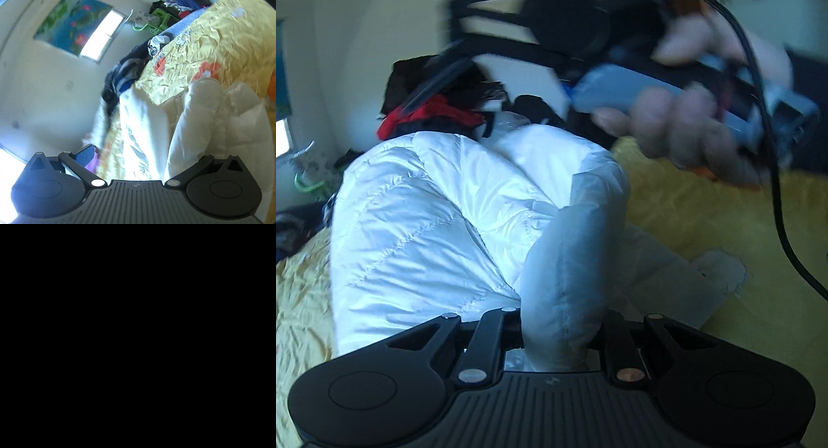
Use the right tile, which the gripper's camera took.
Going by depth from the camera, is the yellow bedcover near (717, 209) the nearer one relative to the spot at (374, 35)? Yep
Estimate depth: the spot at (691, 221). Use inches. 11.8 in
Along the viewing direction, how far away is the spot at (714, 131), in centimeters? 9.8 cm
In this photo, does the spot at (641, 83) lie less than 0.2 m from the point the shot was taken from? Yep
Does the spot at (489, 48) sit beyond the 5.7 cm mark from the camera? Yep
